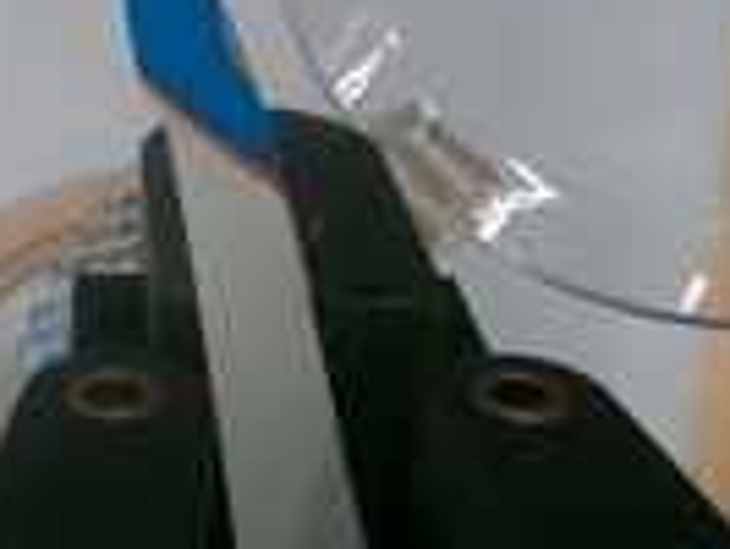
Pixel (430, 107) is at a depth of 14.5 centimetres.
Comparing how far pixel (227, 161) and pixel (271, 35) are from the camera, the nearer is pixel (227, 161).
The camera is separated from pixel (474, 392) by 8.1 centimetres.
Pixel (677, 68) has a depth from the camera of 30.7 centimetres.
Of the two, pixel (727, 118) and pixel (496, 249), the one nearest the camera is pixel (496, 249).
Measured in 3D, the distance from pixel (727, 118) to pixel (496, 249) is 18.0 centimetres.
